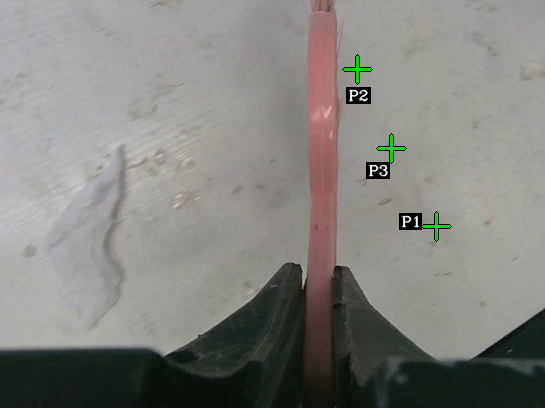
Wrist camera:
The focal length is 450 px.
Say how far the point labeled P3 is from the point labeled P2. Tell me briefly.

~6.6 centimeters

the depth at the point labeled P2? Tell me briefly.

About 33.9 centimeters.

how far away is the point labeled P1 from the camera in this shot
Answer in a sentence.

The depth is 35.0 centimeters.

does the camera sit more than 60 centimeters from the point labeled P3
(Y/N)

N

